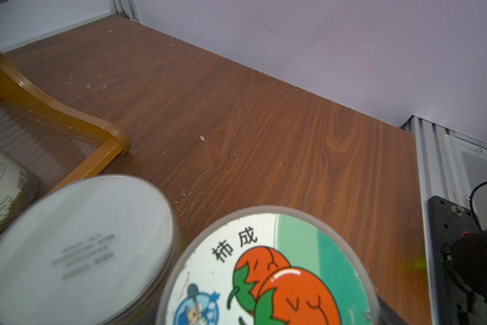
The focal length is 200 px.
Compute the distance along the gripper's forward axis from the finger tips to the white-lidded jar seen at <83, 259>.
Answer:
13 mm
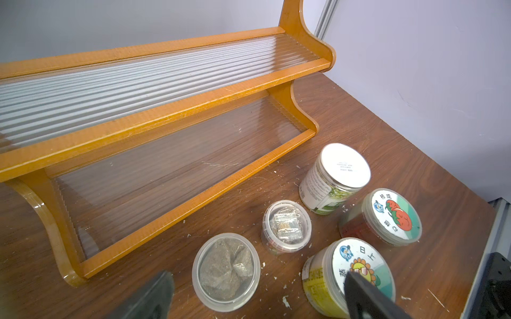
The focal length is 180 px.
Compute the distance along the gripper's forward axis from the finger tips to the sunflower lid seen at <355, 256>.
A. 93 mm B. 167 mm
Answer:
A. 93 mm
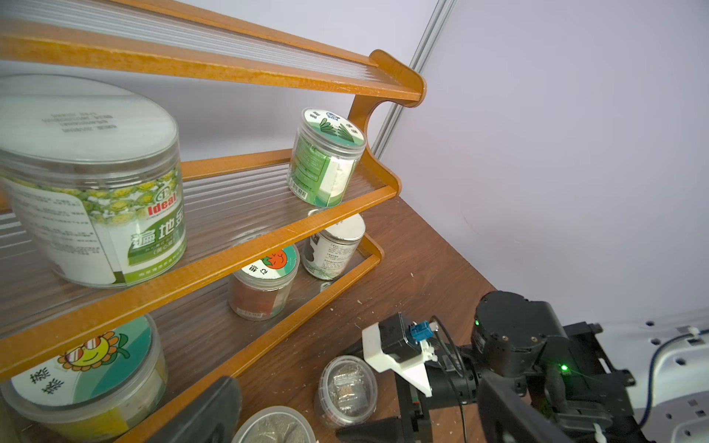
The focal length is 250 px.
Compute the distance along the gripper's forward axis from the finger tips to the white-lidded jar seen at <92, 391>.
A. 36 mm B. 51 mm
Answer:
B. 51 mm
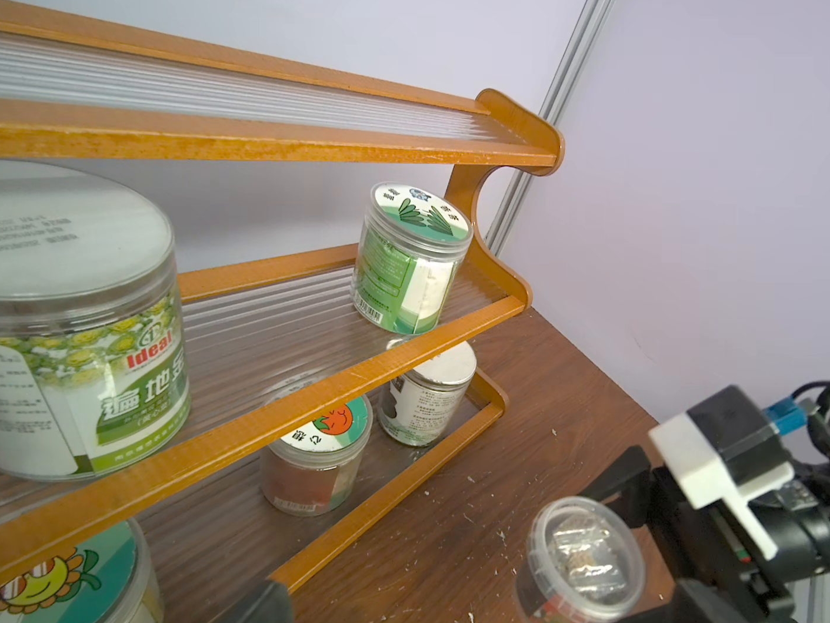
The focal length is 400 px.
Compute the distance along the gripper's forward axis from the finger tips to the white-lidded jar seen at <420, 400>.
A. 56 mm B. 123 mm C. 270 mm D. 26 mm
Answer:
C. 270 mm
